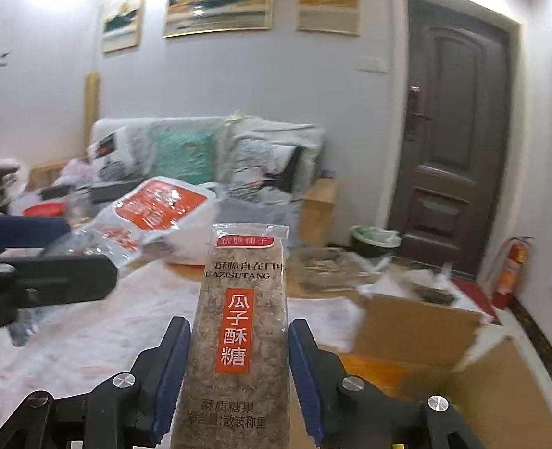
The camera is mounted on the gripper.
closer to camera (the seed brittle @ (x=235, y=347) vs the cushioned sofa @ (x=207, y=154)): seed brittle
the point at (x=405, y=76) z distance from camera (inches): 61.7
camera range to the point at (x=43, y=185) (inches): 63.0
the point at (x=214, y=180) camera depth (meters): 1.826
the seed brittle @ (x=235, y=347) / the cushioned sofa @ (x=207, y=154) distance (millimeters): 1764
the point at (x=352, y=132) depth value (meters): 1.739
